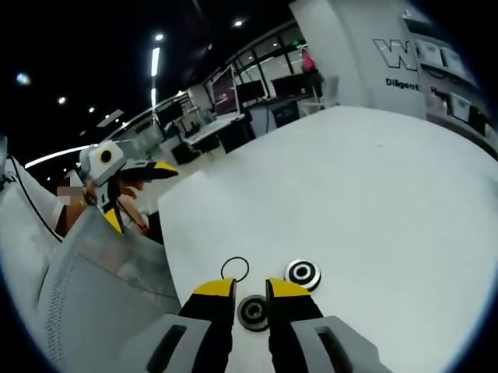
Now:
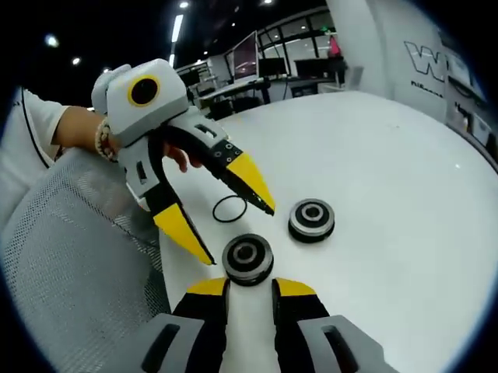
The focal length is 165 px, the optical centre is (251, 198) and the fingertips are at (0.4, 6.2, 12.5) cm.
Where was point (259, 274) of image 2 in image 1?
[265, 325]
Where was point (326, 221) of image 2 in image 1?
[312, 278]
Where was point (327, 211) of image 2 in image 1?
[314, 269]
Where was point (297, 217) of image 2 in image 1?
[290, 277]
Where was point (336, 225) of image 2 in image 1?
[323, 274]
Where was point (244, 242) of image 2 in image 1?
[252, 302]
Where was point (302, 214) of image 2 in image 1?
[294, 274]
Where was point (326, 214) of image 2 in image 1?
[313, 272]
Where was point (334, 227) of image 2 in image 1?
[320, 278]
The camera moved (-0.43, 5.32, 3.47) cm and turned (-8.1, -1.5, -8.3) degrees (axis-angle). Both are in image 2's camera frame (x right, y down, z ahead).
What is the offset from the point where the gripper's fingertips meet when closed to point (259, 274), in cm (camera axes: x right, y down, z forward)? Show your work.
Same point in image 1: (265, 325)
Lens distortion: too large to triangulate
Estimated depth ~ 11.2 cm
Right of the camera ~ 0.6 cm
Down from the camera ~ 5.6 cm
From the fingertips = (right, down, depth) - fingertips = (0.6, 5.6, 11.2) - (0.4, 6.2, 12.5) = (0.2, -0.6, -1.3) cm
Between the fingers? yes
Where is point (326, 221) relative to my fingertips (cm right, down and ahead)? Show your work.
Same point in image 1: (312, 278)
Lens distortion: too large to triangulate
Estimated depth ~ 13.1 cm
Right of the camera ~ 6.5 cm
Down from the camera ~ 2.0 cm
From the fingertips = (right, down, depth) - fingertips = (6.5, 2.0, 13.1) - (0.4, 6.2, 12.5) = (6.1, -4.2, 0.6) cm
Between the fingers? no
